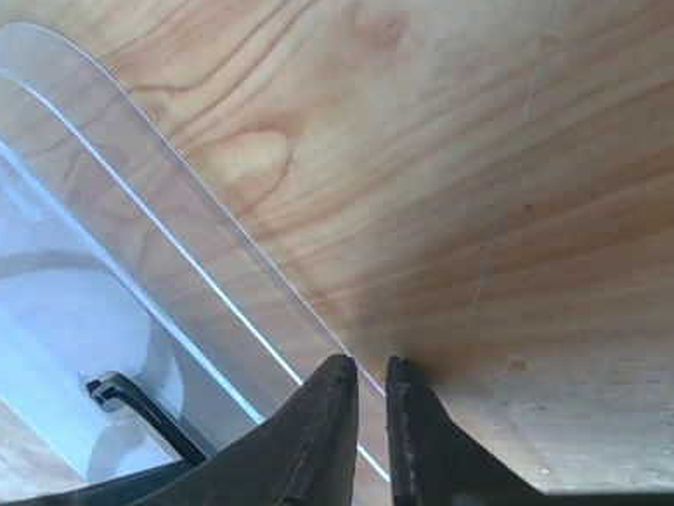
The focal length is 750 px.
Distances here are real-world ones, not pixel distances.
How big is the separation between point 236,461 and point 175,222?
0.275 ft

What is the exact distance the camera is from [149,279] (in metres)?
0.19

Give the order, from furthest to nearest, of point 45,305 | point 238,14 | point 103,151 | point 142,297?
point 45,305 → point 142,297 → point 103,151 → point 238,14

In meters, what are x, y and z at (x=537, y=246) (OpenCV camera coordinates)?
(0.029, -0.001, 0.106)

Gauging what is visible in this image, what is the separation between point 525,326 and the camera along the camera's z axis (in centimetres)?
11.8

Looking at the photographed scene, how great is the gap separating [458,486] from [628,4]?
55mm

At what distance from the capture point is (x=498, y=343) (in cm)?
12.5

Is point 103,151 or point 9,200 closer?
point 103,151

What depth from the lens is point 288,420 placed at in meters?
0.11

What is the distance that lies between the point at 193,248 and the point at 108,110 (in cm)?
3.4

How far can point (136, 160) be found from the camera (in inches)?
6.26

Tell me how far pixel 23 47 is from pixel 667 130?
129 millimetres

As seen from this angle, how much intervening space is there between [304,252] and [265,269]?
1.5cm

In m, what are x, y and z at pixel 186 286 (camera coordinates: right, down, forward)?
(-0.036, 0.008, 0.182)

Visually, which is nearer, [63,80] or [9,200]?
[63,80]

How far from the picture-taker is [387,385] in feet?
0.46

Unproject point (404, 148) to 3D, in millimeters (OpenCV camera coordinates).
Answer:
(10, -15, 110)

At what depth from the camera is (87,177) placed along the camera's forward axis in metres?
0.18

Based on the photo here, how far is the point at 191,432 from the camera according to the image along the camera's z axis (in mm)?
241

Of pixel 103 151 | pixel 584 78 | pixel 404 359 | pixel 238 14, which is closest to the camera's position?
pixel 584 78

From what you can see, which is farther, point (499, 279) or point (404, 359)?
point (404, 359)

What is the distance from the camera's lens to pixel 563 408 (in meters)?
0.12

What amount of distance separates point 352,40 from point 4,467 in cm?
54.3
